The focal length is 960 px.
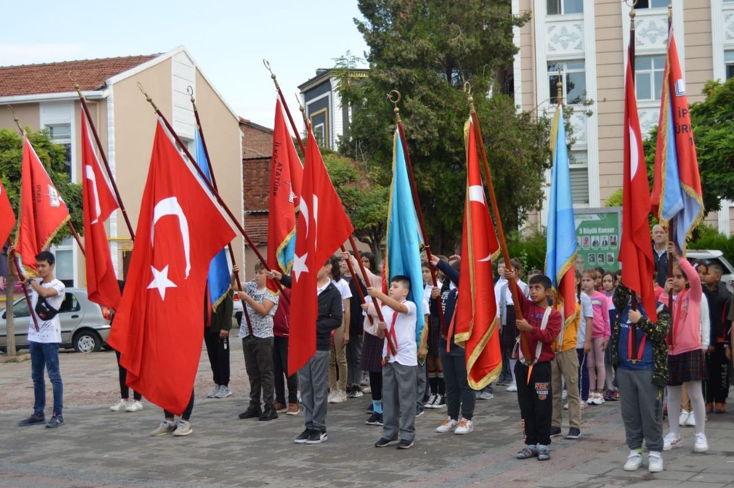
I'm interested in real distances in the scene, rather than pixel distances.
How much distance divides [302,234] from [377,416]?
2.72 metres

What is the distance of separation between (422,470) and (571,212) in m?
2.98

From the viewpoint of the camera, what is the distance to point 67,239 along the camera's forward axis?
32535 millimetres

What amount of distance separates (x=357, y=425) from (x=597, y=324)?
3651mm

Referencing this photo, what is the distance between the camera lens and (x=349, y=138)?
102 feet

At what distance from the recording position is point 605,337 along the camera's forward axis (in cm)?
1278

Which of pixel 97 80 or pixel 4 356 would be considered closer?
pixel 4 356

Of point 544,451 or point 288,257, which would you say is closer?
point 544,451

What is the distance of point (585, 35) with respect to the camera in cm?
3364

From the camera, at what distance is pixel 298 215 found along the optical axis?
1013cm

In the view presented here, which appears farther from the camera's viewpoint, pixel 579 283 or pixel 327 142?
pixel 327 142

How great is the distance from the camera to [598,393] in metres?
12.7

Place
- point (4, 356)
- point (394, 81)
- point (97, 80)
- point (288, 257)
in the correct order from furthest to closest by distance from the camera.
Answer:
1. point (97, 80)
2. point (394, 81)
3. point (4, 356)
4. point (288, 257)

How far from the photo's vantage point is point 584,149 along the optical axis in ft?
111

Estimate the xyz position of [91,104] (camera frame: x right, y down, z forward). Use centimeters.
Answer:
(-964, -487, 3362)

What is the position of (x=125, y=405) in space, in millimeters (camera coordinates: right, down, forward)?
(-3237, 2161, 12911)

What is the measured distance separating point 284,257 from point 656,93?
24.8 meters

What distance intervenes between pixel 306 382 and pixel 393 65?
19.2 metres

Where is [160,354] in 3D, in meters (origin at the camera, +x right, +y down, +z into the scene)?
(-1.97, 1.05, 9.17)

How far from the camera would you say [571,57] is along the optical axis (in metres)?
33.9

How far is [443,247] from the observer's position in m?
30.6

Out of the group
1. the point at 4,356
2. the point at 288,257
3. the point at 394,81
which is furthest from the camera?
the point at 394,81

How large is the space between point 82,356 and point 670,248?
1749 centimetres
